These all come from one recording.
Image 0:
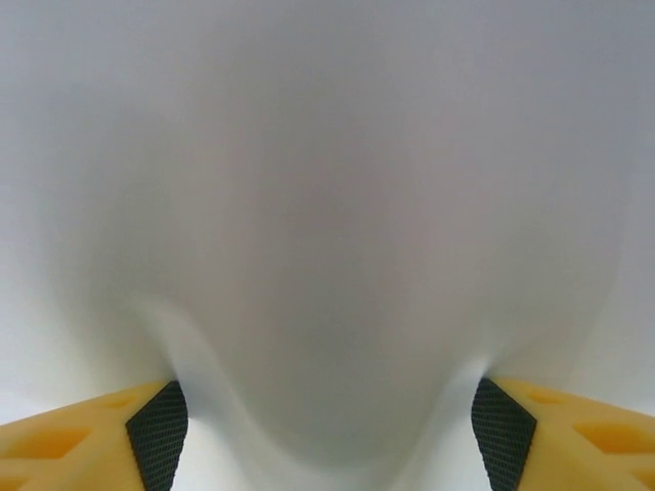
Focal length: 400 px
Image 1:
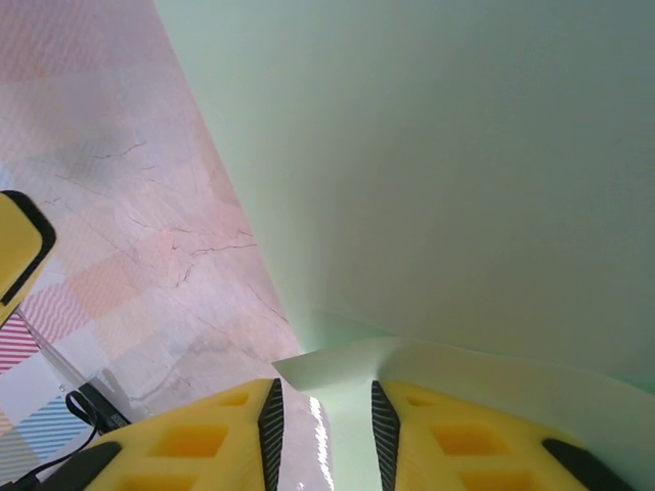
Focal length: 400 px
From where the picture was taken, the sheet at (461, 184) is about 5.7 cm away.
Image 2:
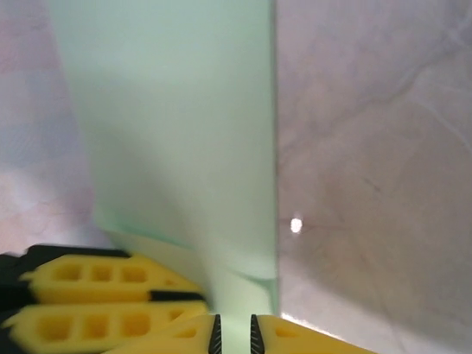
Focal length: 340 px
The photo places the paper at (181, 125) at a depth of 10.8 cm.
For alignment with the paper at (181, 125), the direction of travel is left.
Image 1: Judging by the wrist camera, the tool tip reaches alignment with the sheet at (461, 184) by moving up.
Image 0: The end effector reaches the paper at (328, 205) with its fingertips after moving 0.1 cm to the left, 4.9 cm up and 0.4 cm back.
